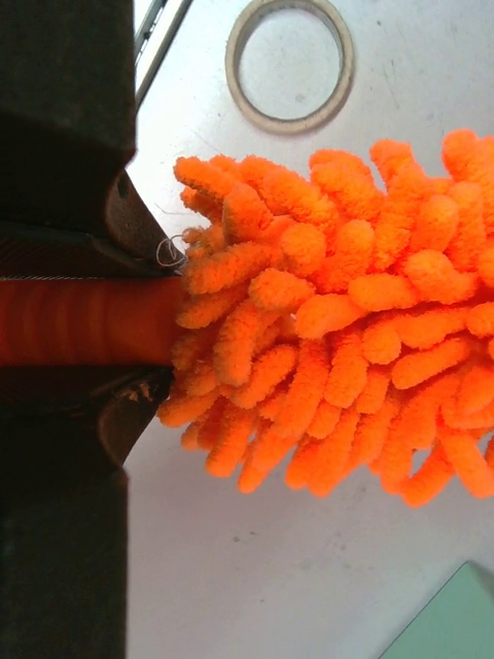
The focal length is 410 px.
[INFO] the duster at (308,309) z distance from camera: 3.4 inches
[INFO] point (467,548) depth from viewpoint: 14.8 inches
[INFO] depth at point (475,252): 3.4 inches
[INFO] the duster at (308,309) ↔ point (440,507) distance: 14.4 inches
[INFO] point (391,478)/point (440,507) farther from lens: point (440,507)
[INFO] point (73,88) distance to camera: 1.3 inches
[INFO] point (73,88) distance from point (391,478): 4.0 inches
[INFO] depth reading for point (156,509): 14.7 inches
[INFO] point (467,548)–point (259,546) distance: 7.6 inches
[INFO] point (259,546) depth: 14.9 inches
